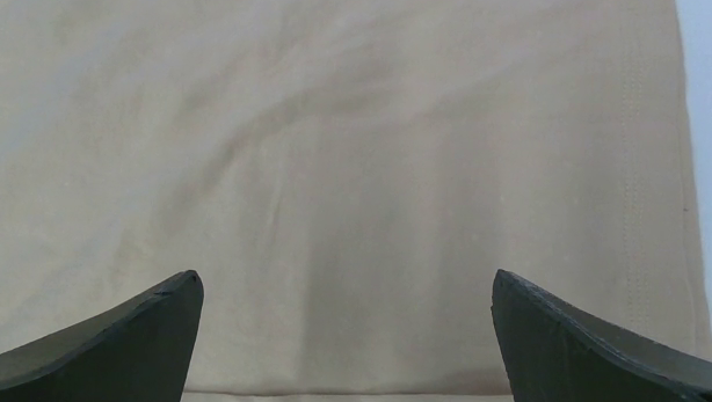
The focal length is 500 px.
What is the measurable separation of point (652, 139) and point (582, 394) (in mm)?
176

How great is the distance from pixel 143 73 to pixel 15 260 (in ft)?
0.35

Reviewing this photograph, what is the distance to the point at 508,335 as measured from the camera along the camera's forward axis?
0.440ft

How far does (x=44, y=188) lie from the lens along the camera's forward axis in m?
0.23

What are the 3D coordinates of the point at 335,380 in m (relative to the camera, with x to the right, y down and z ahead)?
(-0.009, 0.077, 0.210)

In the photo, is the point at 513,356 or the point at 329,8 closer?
the point at 513,356

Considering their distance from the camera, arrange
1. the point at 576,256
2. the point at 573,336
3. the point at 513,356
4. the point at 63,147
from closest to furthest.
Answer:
1. the point at 573,336
2. the point at 513,356
3. the point at 576,256
4. the point at 63,147

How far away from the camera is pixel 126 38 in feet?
0.82

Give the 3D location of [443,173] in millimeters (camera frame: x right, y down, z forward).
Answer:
(40, -12, 228)

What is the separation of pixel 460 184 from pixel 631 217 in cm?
7.6

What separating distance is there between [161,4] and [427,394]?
0.738ft

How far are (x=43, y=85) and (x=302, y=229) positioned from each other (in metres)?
0.15

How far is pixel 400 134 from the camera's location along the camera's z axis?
0.23 metres

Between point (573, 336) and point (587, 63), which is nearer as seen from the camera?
point (573, 336)

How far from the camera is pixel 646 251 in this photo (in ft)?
0.71

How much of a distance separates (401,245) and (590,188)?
0.289ft

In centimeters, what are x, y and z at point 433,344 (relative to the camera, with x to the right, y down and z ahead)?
(3.3, 6.2, 21.2)

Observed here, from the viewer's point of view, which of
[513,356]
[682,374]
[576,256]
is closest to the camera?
[682,374]

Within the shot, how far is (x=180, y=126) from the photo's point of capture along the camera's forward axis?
238mm

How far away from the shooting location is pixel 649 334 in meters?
0.21

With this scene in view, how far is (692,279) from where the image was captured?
21.3 centimetres

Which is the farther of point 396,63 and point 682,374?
point 396,63

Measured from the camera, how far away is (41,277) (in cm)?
22.5
